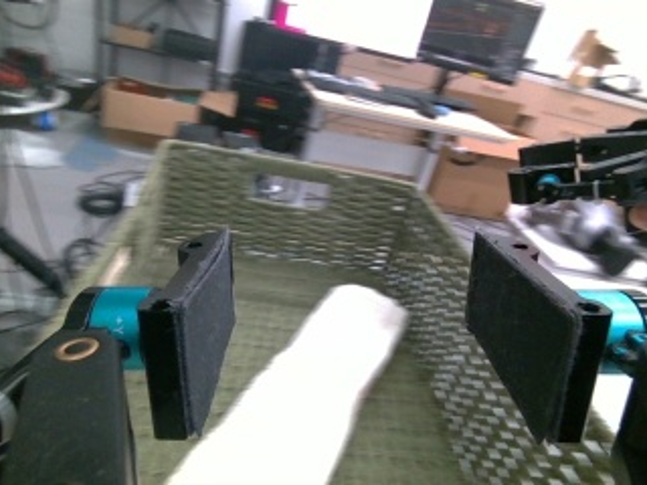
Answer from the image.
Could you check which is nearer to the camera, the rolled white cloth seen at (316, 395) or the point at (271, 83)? the rolled white cloth seen at (316, 395)
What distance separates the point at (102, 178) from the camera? 2.05 meters
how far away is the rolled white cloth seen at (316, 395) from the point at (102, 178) 2.07 meters
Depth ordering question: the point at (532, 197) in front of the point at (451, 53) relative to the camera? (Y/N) Y
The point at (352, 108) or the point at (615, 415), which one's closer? the point at (615, 415)
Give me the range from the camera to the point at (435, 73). 2.50 meters
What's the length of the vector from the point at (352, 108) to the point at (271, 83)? 1.41 meters
